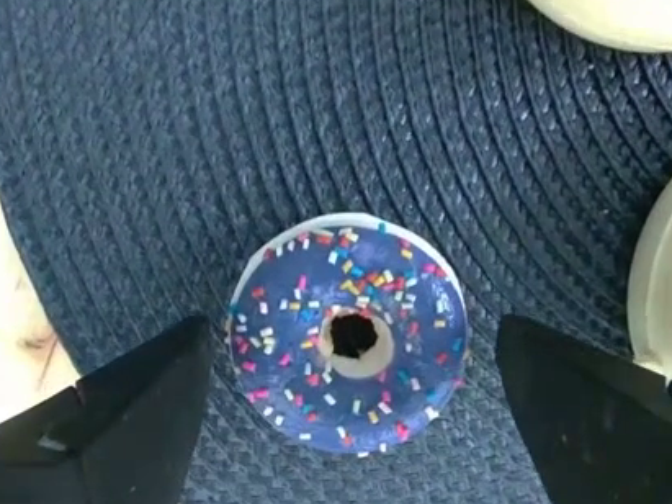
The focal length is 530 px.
<question>Is the gap between the camera and the point at <517, 501> smaller than 60 mm? (Y/N)</question>
<answer>N</answer>
<question>Is the distance from the camera to the point at <577, 344> smaller than the distance from the camera to the blue donut at <349, 331>? (Y/N)</question>
<answer>Y</answer>
<question>Estimate the distance between the camera and the point at <303, 139>. I need it in millimetres.</question>
<answer>Along the camera's viewing axis, the point at <303, 139> is 115 mm out.</answer>
<question>How much distance separates the camera from the point at <38, 225> in millimetres?</question>
<answer>Along the camera's viewing axis, the point at <38, 225> is 113 mm out.</answer>
<question>what is distance of the point at <7, 107> to the camera
I need it in millimetres.</question>
<answer>As far as I can tell, the point at <7, 107> is 109 mm from the camera.</answer>
<question>Range to the point at <17, 172> in millimetres?</question>
<answer>The point at <17, 172> is at a depth of 111 mm.</answer>
